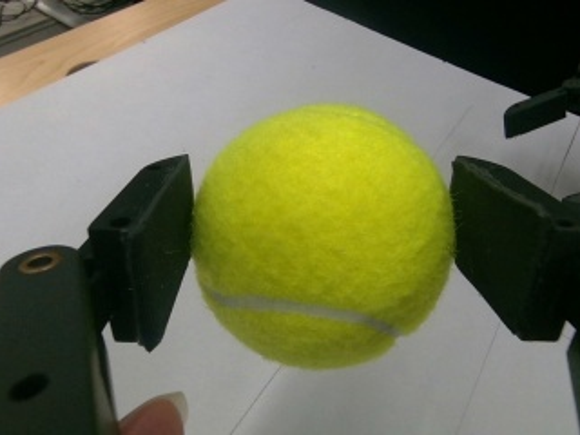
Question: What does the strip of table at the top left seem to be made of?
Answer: It seems to be made of light-coloured wood.

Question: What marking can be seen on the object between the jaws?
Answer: It has a curved, pale grey line running across its lower part.

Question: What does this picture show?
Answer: A bright yellow tennis ball sits between two dark gripper jaws above a white surface, with a fingertip visible near the bottom.

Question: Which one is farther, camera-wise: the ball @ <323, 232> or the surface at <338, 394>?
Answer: The surface at <338, 394> is more distant.

